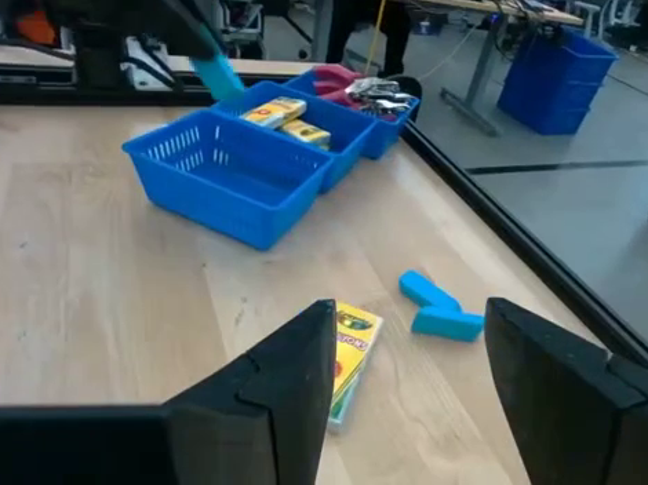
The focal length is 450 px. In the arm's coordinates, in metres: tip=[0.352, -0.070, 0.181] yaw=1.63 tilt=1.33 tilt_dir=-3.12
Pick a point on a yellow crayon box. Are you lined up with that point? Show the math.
Yellow crayon box: pixel (284, 108)
Going straight down, the gripper lands: below the picture
Gap right in the picture ~ -0.090 m
Gap up in the picture ~ 0.416 m
Picture right, in the arm's axes = (cos(yaw), sin(yaw)) = (cos(1.63), sin(1.63)) = (-0.059, 0.998)
Picture up, in the arm's axes = (-sin(yaw), cos(yaw)) = (-0.998, -0.059)
Move = gap right * picture right + gap up * picture up = -0.090 * (-0.059, 0.998) + 0.416 * (-0.998, -0.059) = (-0.410, -0.114) m
Goal = tip + move = (0.352, -0.070) + (-0.410, -0.114) = (-0.058, -0.184) m
Distance to move = sqrt((-0.410)**2 + (-0.114)**2) = 0.426 m
Lined up (within 0.02 m)? 0.426 >= 0.02, so no
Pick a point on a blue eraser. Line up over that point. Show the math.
Blue eraser: pixel (418, 290)
Going straight down, the gripper lands: below the picture
Gap right in the picture ~ 0.058 m
Gap up in the picture ~ 0.202 m
Picture right, in the arm's axes = (cos(yaw), sin(yaw)) = (cos(1.63), sin(1.63)) = (-0.059, 0.998)
Picture up, in the arm's axes = (-sin(yaw), cos(yaw)) = (-0.998, -0.059)
Move = gap right * picture right + gap up * picture up = 0.058 * (-0.059, 0.998) + 0.202 * (-0.998, -0.059) = (-0.205, 0.046) m
Goal = tip + move = (0.352, -0.070) + (-0.205, 0.046) = (0.147, -0.024) m
Distance to move = sqrt((-0.205)**2 + 0.046**2) = 0.210 m
Lined up already (within 0.02 m)? 0.210 >= 0.02, so no
